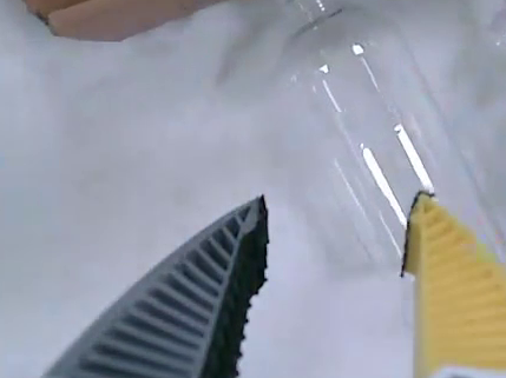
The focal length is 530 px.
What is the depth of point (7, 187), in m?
0.193
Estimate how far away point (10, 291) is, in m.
0.196
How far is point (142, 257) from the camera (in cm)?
19.4
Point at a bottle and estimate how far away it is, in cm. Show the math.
Location: (362, 136)
Edges: (284, 167), (430, 96)
Size in the image = √((430 − 284)² + (167 − 96)²) = 162 px
Actual size ≈ 5.8 cm
Distance = focal length × actual size ÷ size in the image = 530 × 5.8 ÷ 162 = 19.0 cm
